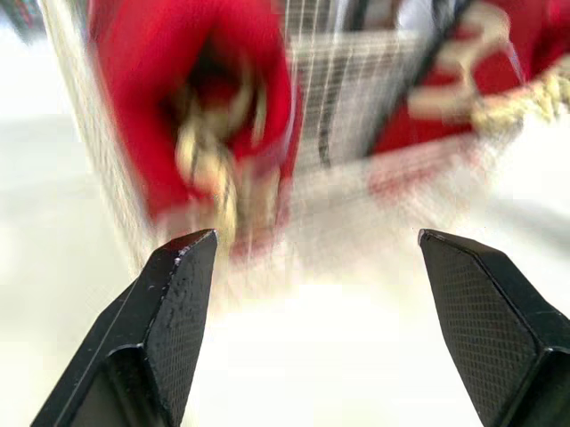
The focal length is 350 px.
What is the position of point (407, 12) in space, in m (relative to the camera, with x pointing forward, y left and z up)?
(0.220, -0.076, 0.127)

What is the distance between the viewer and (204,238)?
93mm

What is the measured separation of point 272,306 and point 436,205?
0.187 m

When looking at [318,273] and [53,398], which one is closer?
[53,398]

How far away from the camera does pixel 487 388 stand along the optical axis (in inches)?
2.75

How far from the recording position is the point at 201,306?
0.087 m

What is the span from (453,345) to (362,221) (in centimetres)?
20.4

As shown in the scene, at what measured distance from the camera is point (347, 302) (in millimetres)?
229

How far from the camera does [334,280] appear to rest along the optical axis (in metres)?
0.242

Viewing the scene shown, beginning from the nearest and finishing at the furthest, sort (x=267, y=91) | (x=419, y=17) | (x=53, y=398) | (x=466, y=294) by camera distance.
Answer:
1. (x=53, y=398)
2. (x=466, y=294)
3. (x=267, y=91)
4. (x=419, y=17)

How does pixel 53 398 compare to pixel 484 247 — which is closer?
pixel 53 398

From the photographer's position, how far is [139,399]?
0.061 m

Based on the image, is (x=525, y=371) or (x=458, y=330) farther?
(x=458, y=330)

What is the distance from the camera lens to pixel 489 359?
0.069 m

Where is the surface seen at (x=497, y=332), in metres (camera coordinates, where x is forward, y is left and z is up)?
(0.067, -0.040, -0.023)

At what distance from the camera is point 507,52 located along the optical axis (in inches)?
7.82

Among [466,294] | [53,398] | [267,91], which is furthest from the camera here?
[267,91]

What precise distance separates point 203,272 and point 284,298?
0.143 meters

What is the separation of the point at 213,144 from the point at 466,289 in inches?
3.31

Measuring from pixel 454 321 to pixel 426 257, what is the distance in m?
0.022

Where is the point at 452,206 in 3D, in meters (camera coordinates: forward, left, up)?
(0.321, -0.153, 0.006)

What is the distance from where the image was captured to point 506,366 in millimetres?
64
